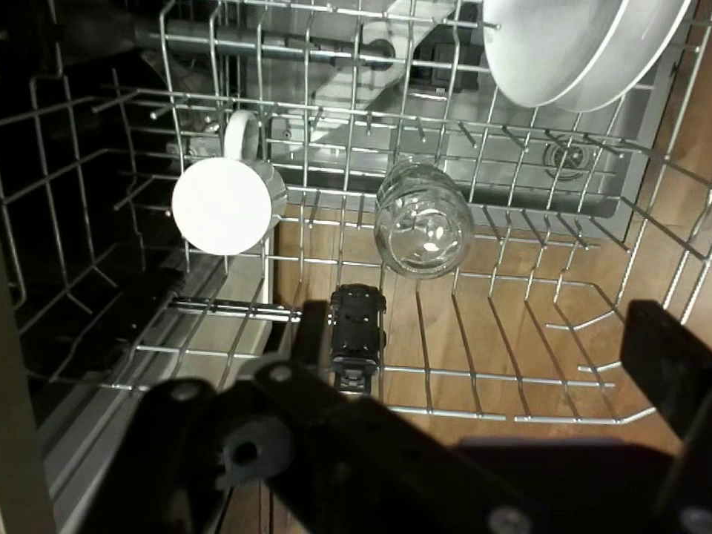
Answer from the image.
measured depth of the upturned white mug at 222,208: 45.6 cm.
line length the black rack clip at 358,326 to the upturned white mug at 222,208: 17.3 cm.
the black rack clip at 358,326 depth (from camera): 53.2 cm.
pixel 286,136 depth value: 55.2 cm.
pixel 265,47 z distance from camera: 47.2 cm.
pixel 261,371 camera range: 11.6 cm.
Euclidean distance pixel 265,47 to pixel 189,101: 9.2 cm.
distance from camera to pixel 189,101: 50.9 cm.
